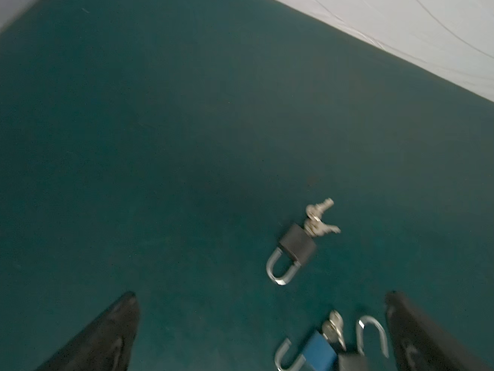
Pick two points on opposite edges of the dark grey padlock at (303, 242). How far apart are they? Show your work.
Physical size ≈ 3.4 cm
Opposite edges: (290, 228), (313, 252)
Size in pixels = √((313 - 290)² + (252 - 228)²) = 33 px
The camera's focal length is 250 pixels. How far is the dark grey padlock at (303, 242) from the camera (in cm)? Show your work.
Depth = focal length × physical size / size in pixels = 250 × 3.4 / 33 = 25.8 cm
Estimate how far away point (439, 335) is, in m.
0.07
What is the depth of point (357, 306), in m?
0.27
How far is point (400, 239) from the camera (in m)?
0.32
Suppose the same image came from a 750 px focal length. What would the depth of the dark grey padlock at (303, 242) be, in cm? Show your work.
Depth = focal length × physical size / size in pixels = 750 × 3.4 / 33 = 77.3 cm
